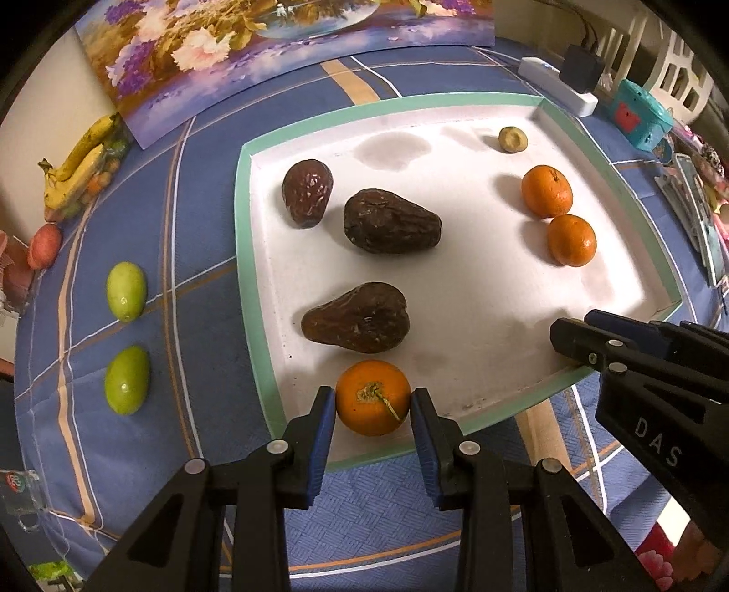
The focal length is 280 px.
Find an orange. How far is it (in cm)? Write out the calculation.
Location: (373, 391)
Edges: (373, 359), (373, 436)
Apparent span = 436 − 359 = 77 px
Actual span ≈ 3.4 cm
Depth = focal length × actual span / apparent span = 280 × 3.4 / 77 = 12.4 cm
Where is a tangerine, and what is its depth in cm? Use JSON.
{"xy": [545, 188], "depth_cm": 14.0}
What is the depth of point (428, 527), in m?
0.121
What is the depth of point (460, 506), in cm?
6.2
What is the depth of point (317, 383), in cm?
14.9
